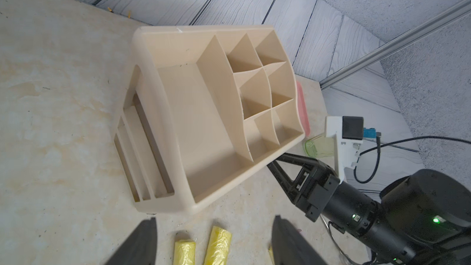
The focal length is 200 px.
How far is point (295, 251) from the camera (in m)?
0.070
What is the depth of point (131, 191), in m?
0.375
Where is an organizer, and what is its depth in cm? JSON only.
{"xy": [209, 121], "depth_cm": 23.9}
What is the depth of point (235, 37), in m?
0.245
